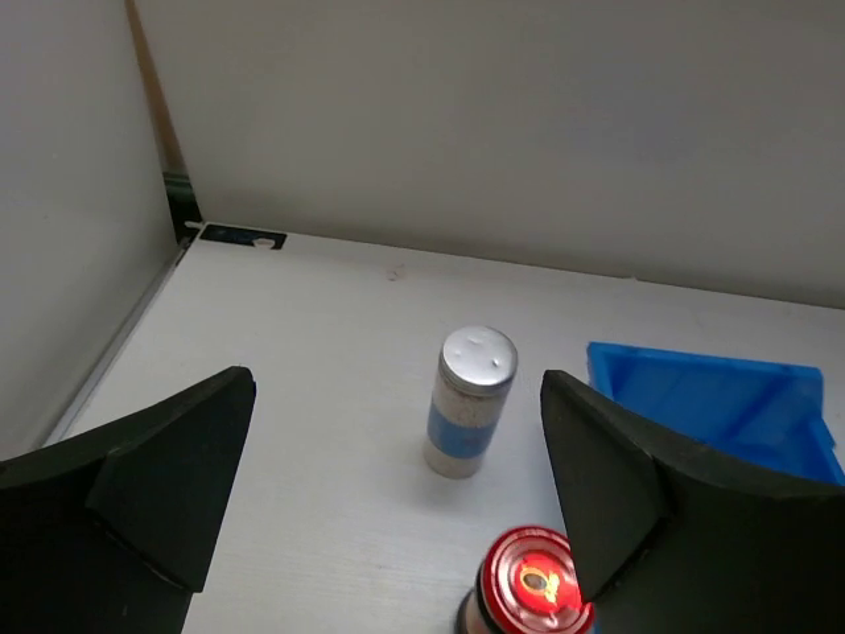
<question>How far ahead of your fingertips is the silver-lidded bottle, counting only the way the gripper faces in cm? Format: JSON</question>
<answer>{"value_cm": 13.0}</answer>
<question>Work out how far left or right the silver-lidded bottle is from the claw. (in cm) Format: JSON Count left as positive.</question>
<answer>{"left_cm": -5.1}</answer>
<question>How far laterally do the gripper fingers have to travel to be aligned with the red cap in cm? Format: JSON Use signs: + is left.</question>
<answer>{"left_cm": -7.2}</answer>
